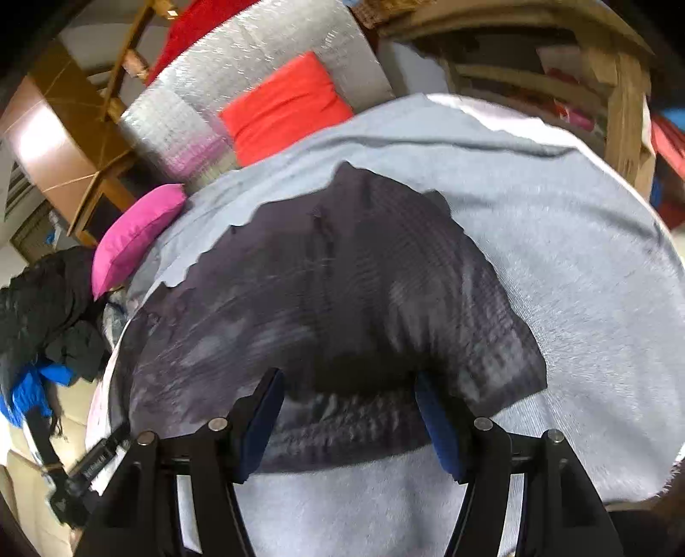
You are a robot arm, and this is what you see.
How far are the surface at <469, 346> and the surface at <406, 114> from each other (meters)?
0.534 meters.
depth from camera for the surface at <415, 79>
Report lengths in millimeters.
718 millimeters.
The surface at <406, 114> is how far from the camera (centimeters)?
44.6 centimeters.
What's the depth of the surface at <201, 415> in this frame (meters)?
0.156 meters.
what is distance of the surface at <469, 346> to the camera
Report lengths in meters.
0.122 meters.
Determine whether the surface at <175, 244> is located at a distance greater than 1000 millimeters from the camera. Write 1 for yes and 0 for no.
0
